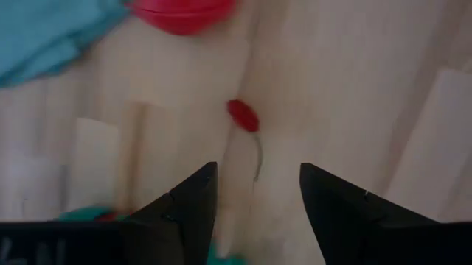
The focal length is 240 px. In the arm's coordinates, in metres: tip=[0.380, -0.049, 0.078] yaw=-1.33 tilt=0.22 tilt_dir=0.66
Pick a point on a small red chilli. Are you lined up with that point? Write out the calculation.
Small red chilli: at (245, 118)
Going straight down, the gripper lands at: (260, 141)
Error right in the picture ≈ -0.012 m
Error up in the picture ≈ 0.021 m
Picture right, in the arm's axes = (cos(yaw), sin(yaw)) = (cos(-1.33), sin(-1.33)) = (0.238, -0.971)
Picture up, in the arm's axes = (-sin(yaw), cos(yaw)) = (0.971, 0.238)
Move = error right × picture right + error up × picture up = -0.012 × (0.238, -0.971) + 0.021 × (0.971, 0.238) = (0.018, 0.017) m
Goal = tip + move = (0.380, -0.049) + (0.018, 0.017) = (0.398, -0.032) m
Length of the move = √(0.018² + 0.017²) = 0.025 m
Lined up (within 0.02 m)? 0.025 ≥ 0.02, so no
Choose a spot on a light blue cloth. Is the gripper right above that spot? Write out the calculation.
Light blue cloth: at (49, 28)
Going straight down, the gripper lands at: (260, 141)
Error right in the picture ≈ -0.161 m
Error up in the picture ≈ 0.090 m
Picture right, in the arm's axes = (cos(yaw), sin(yaw)) = (cos(-1.33), sin(-1.33)) = (0.238, -0.971)
Picture up, in the arm's axes = (-sin(yaw), cos(yaw)) = (0.971, 0.238)
Move = error right × picture right + error up × picture up = -0.161 × (0.238, -0.971) + 0.090 × (0.971, 0.238) = (0.049, 0.178) m
Goal = tip + move = (0.380, -0.049) + (0.049, 0.178) = (0.429, 0.129) m
Length of the move = √(0.049² + 0.178²) = 0.185 m
Lined up (within 0.02 m)? 0.185 ≥ 0.02, so no
